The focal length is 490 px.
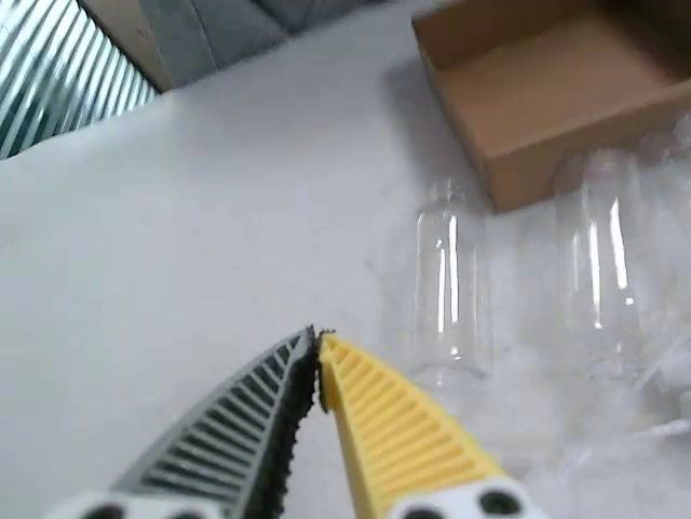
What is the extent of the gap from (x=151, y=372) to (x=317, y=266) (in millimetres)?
136

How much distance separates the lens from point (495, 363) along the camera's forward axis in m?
0.247

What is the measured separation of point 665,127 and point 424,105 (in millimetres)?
172

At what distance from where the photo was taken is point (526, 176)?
266 mm

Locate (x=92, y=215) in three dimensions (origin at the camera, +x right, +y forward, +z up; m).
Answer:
(-0.252, 0.484, 0.045)

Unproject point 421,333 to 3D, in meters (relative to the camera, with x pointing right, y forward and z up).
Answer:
(0.041, 0.272, -0.040)

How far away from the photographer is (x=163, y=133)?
1.718ft

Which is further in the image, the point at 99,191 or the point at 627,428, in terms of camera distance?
the point at 99,191

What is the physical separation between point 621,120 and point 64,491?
389 millimetres

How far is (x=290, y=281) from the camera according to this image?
33.3 cm

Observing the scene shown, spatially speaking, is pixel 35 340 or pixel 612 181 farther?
pixel 35 340

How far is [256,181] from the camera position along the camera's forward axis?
0.412m

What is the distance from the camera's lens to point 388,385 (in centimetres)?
10.9

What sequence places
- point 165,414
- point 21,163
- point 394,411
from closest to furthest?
point 394,411 < point 165,414 < point 21,163

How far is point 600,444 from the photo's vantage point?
21.0cm

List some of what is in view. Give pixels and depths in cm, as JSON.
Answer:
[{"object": "cardboard box", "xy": [582, 142], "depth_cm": 25.0}, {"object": "bare white worktop", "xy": [195, 238], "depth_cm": 40.0}]

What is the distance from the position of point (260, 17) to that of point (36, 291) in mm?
335

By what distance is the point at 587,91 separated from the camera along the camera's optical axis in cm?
32.2
